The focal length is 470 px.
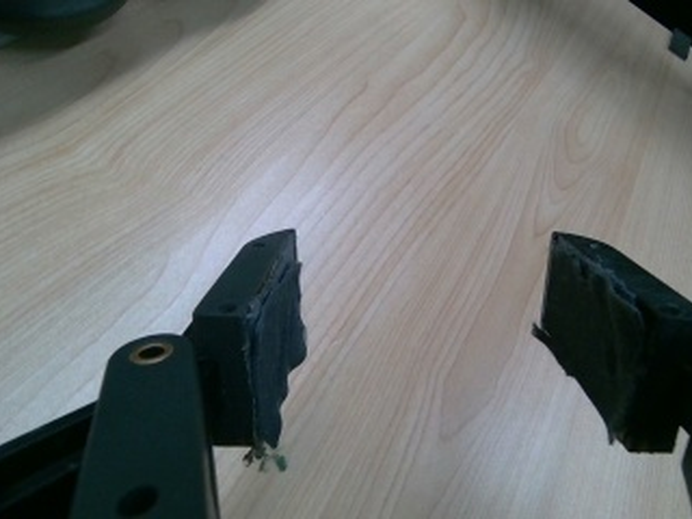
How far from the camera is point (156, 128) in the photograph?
0.22 metres

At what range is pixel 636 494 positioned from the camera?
19.8 centimetres

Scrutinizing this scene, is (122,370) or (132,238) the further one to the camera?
(132,238)

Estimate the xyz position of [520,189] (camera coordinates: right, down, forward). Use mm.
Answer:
(102, -41, 267)

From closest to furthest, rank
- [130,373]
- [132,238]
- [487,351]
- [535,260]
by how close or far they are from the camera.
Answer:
[130,373]
[132,238]
[487,351]
[535,260]

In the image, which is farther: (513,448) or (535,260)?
(535,260)

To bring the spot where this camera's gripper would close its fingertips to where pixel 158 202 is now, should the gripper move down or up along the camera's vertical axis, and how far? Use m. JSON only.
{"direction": "up", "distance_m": 0.026}

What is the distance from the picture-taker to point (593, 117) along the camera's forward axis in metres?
0.33

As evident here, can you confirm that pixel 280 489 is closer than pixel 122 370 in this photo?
No

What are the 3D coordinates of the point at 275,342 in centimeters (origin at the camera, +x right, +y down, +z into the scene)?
(-1.2, 1.5, 8.5)

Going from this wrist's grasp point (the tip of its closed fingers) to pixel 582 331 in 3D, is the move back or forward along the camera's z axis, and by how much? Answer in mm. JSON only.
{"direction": "back", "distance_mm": 23}

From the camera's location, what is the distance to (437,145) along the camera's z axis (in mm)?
264

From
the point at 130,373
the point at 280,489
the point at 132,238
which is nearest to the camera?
the point at 130,373

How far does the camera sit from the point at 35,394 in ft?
0.51

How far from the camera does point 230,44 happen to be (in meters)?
0.25

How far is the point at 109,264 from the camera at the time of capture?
0.596 feet

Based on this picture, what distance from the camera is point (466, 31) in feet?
1.08

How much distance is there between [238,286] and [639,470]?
215 millimetres

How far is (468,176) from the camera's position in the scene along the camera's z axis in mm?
260

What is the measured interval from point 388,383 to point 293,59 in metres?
0.18

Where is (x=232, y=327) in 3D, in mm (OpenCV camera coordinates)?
(-17, 11, 74)

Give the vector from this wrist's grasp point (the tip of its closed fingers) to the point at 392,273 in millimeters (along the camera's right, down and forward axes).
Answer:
(4, 5, 105)

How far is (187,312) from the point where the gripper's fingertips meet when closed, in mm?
106

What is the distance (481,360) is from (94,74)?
0.716 ft

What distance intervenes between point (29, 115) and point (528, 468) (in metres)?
0.25

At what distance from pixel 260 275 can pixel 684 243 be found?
31.3 centimetres

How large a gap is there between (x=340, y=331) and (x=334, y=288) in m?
0.02
